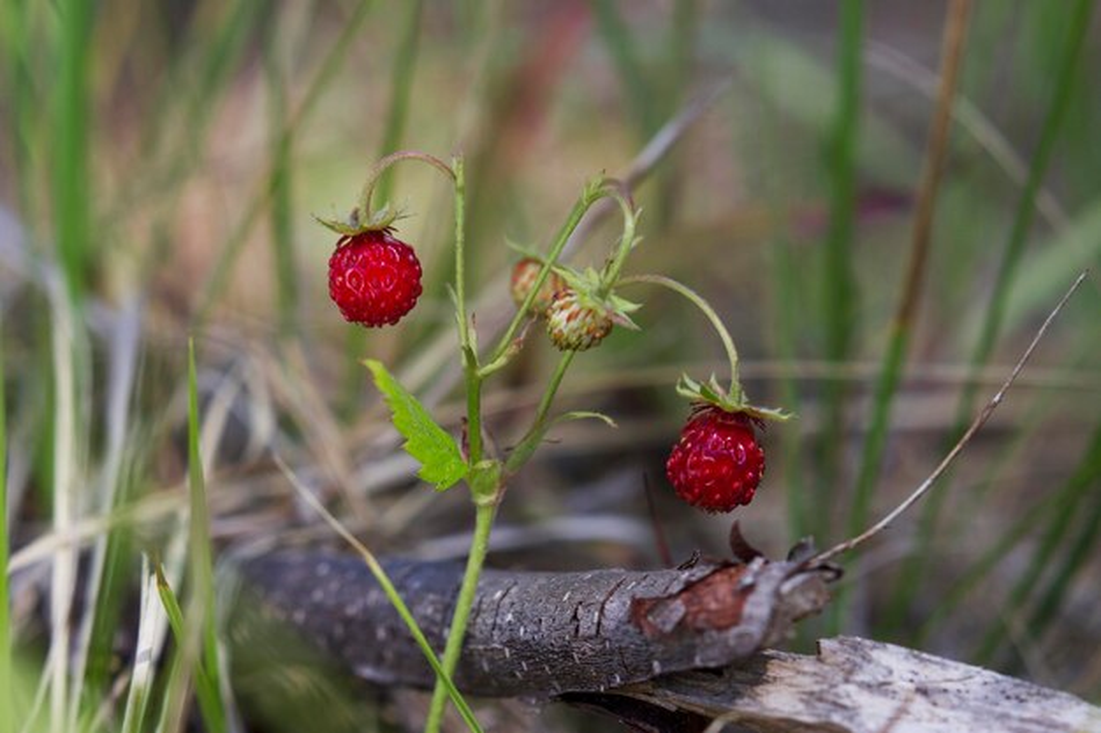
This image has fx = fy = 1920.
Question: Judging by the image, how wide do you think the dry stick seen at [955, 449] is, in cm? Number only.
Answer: 0.1

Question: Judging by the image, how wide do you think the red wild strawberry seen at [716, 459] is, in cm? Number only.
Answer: 1.1

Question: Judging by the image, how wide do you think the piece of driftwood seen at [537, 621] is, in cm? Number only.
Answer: 1.4

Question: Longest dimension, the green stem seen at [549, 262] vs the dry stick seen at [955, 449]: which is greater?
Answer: dry stick

